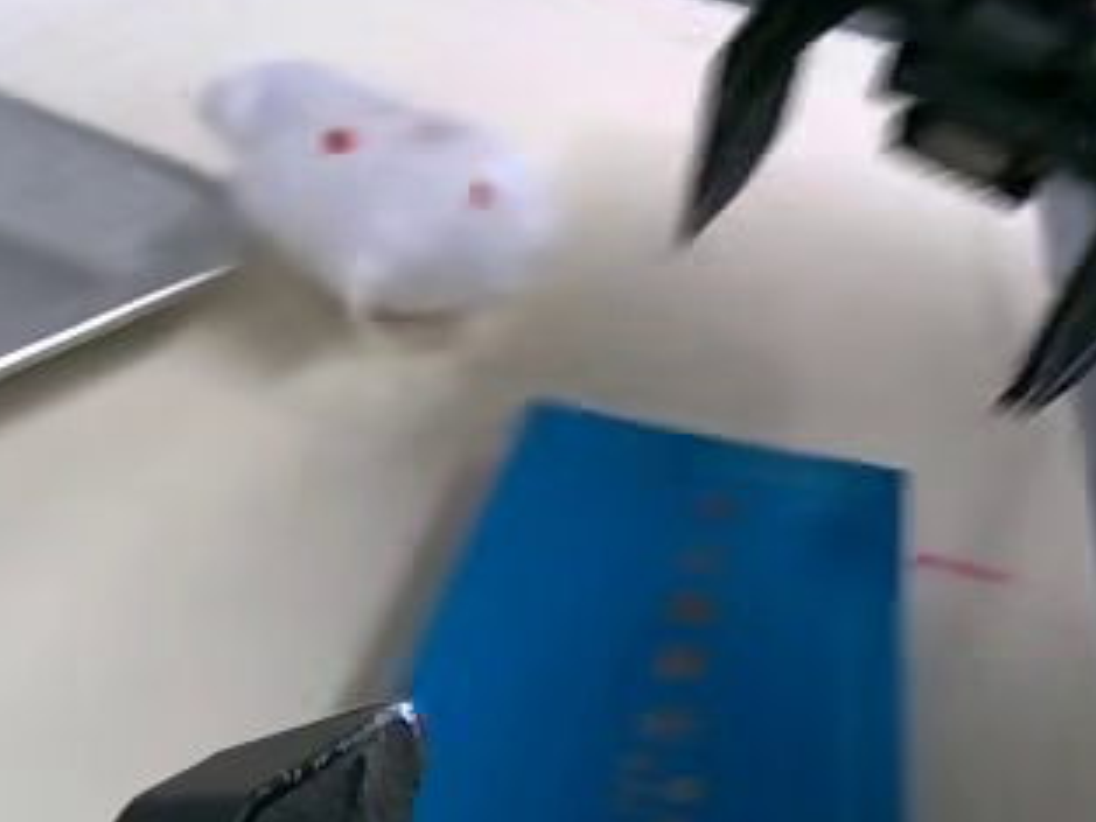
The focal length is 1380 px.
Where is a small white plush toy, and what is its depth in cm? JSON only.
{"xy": [404, 208], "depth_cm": 32.2}
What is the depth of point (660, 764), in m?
0.208
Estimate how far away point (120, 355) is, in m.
0.309
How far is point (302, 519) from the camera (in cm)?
27.2
